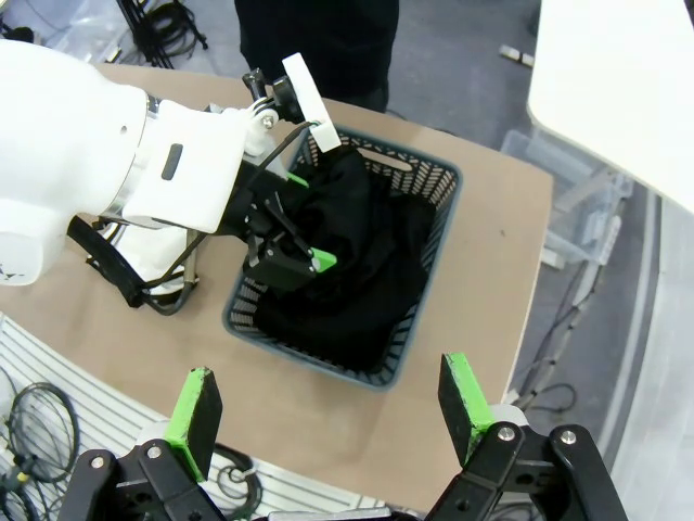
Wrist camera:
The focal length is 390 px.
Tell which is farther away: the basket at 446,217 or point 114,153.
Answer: the basket at 446,217
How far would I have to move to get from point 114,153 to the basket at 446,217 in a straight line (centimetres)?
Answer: 38.8 centimetres
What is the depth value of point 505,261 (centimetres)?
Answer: 58.9 centimetres
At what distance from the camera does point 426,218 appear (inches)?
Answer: 19.5 inches
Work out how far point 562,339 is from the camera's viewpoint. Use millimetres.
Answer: 1434 millimetres
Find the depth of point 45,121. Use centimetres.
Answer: 14.7 centimetres
